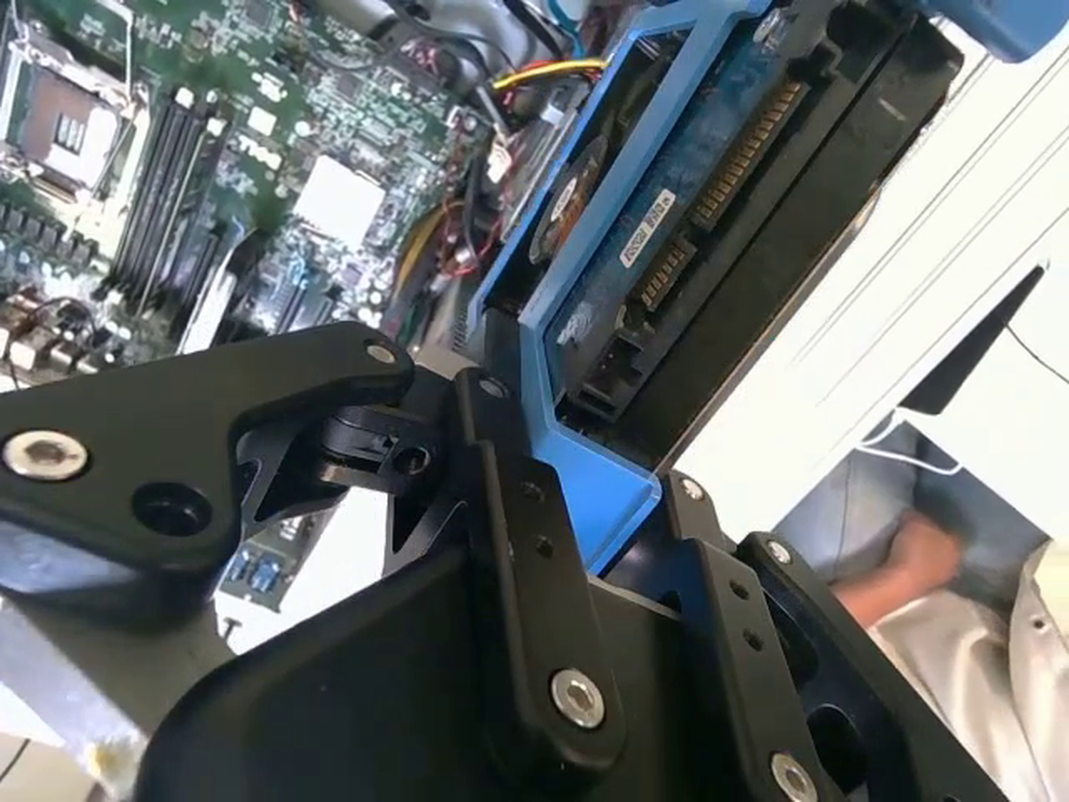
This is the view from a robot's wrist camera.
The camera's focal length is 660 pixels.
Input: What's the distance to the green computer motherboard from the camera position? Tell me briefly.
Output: Close to 409 mm.
